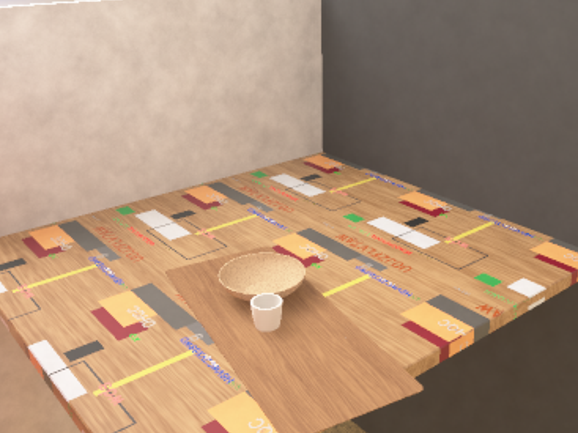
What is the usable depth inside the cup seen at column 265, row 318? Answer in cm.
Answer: 3.6 centimetres
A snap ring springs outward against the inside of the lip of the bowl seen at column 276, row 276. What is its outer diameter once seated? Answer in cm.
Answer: 14.4 centimetres
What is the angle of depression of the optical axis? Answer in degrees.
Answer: 24 deg
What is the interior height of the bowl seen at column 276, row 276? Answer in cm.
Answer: 3.7 centimetres
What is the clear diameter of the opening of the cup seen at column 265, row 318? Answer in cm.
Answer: 4.4 centimetres
